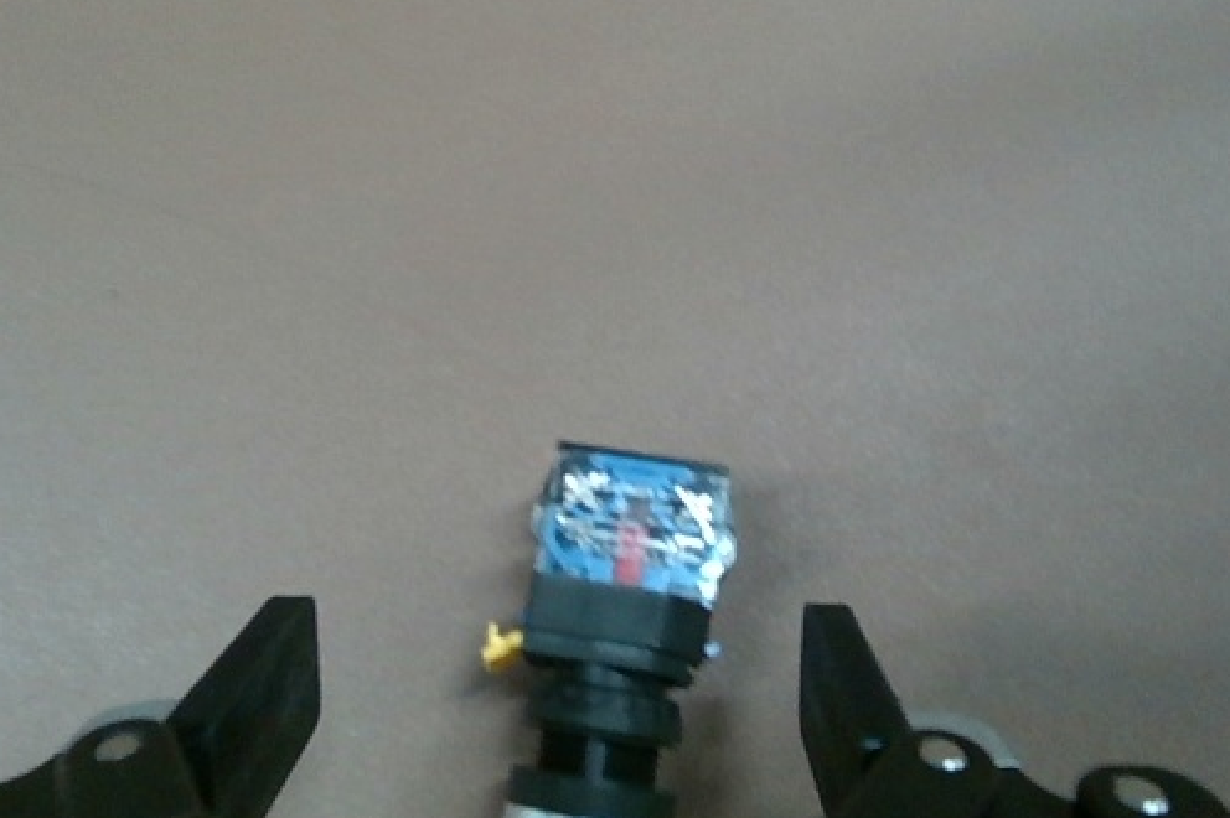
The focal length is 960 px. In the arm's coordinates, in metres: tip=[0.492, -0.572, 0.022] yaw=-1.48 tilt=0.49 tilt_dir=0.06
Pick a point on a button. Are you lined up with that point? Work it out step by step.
Button: pixel (556, 628)
Going straight down, the gripper lands at: (559, 673)
Gap right in the picture: about 0.000 m
Gap up in the picture: about 0.007 m
Picture right, in the arm's axes = (cos(yaw), sin(yaw)) = (cos(-1.48), sin(-1.48)) = (0.091, -0.996)
Picture up, in the arm's axes = (-sin(yaw), cos(yaw)) = (0.996, 0.091)
Move = gap right * picture right + gap up * picture up = 0.000 * (0.091, -0.996) + 0.007 * (0.996, 0.091) = (0.007, 0.001) m
Target = tip + move = (0.492, -0.572) + (0.007, 0.001) = (0.499, -0.571) m
Distance to move = sqrt(0.007^2 + 0.001^2) = 0.007 m
Lined up (within 0.02 m)? 0.007 < 0.02, so yes
